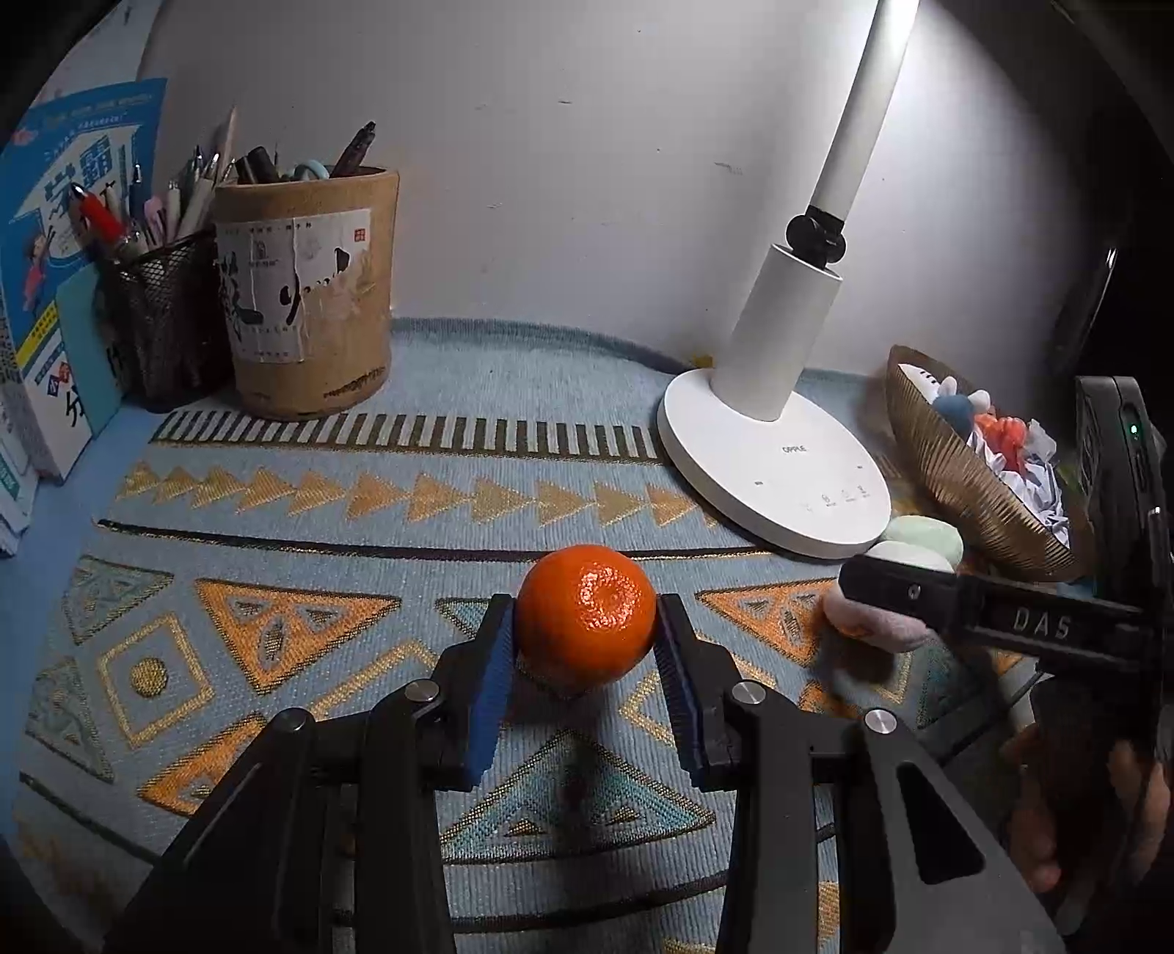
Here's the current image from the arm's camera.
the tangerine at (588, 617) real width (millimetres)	35
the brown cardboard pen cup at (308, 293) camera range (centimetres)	16
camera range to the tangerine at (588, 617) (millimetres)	103
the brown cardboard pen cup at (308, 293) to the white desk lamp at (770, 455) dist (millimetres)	247
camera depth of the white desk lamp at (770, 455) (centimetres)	23
